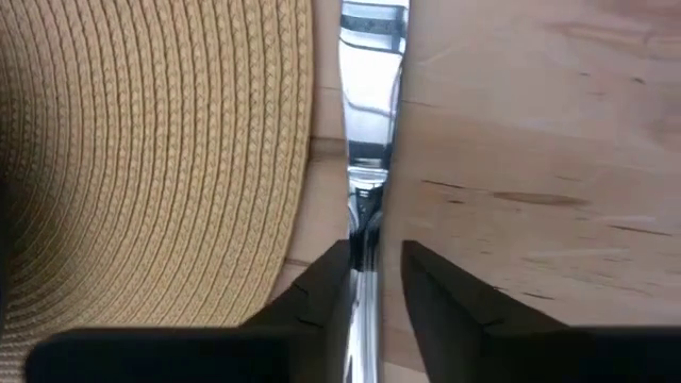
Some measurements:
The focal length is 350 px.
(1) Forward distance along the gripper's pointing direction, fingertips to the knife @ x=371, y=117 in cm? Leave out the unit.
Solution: 0.7
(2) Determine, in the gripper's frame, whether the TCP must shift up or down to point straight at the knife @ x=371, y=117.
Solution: up
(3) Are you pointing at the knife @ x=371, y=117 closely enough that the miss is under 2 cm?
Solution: No.
